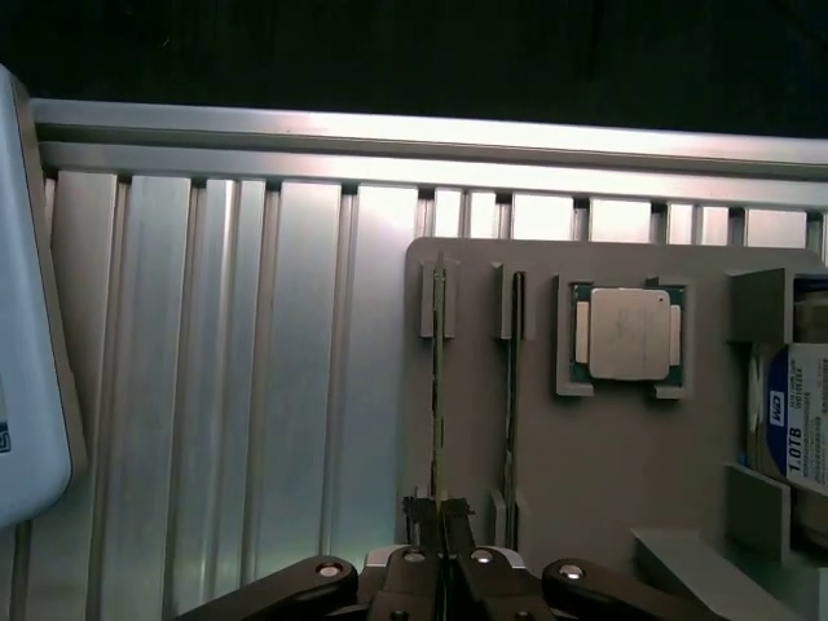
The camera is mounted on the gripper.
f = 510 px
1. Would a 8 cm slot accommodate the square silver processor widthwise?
yes
